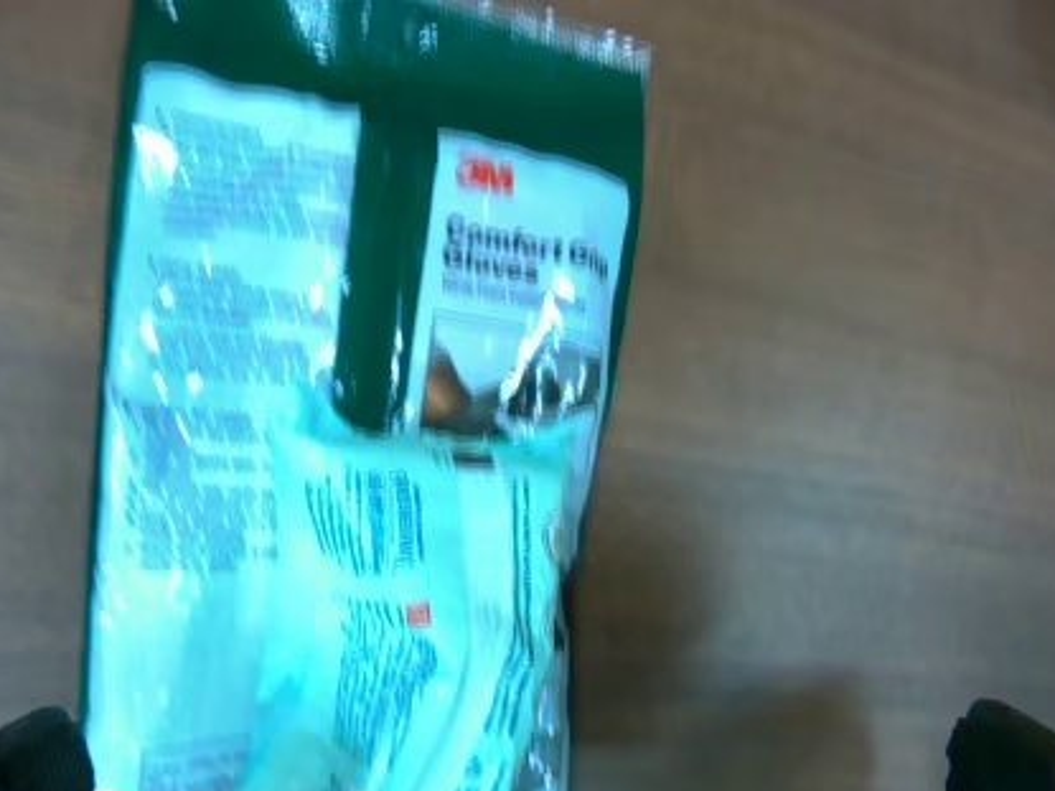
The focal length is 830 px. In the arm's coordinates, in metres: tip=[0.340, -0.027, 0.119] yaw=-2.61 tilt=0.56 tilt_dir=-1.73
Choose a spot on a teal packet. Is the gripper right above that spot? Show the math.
Teal packet: at (380, 166)
Where the gripper would land: (365, 602)
Gap right in the picture ≈ 0.010 m
Gap up in the picture ≈ 0.103 m
Picture right, in the arm's axes = (cos(yaw), sin(yaw)) = (cos(-2.61), sin(-2.61)) = (-0.862, -0.507)
Picture up, in the arm's axes = (-sin(yaw), cos(yaw)) = (0.507, -0.862)
Move = gap right × picture right + gap up × picture up = 0.010 × (-0.862, -0.507) + 0.103 × (0.507, -0.862) = (0.044, -0.094) m
New position = tip + move = (0.340, -0.027) + (0.044, -0.094) = (0.384, -0.121) m
Distance to move = √(0.044² + (-0.094)²) = 0.104 m
Lined up (within 0.02 m)? 0.104 ≥ 0.02, so no
